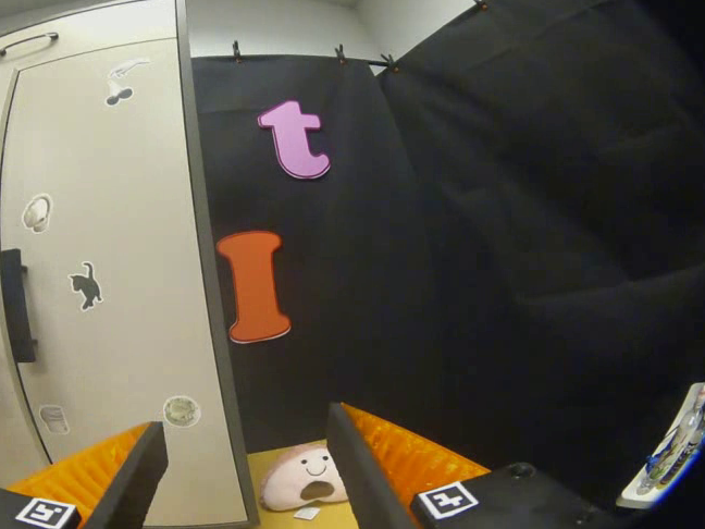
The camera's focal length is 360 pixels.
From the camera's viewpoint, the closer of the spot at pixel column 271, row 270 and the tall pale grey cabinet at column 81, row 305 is the tall pale grey cabinet at column 81, row 305.
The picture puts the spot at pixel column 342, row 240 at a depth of 102.9 centimetres.
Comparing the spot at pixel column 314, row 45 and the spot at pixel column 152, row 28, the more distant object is the spot at pixel column 314, row 45.
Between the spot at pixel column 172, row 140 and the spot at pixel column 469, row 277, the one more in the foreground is the spot at pixel column 172, row 140.
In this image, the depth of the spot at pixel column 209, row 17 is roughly 108.5 centimetres.
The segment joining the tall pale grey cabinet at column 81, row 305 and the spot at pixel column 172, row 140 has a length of 24.9 centimetres.
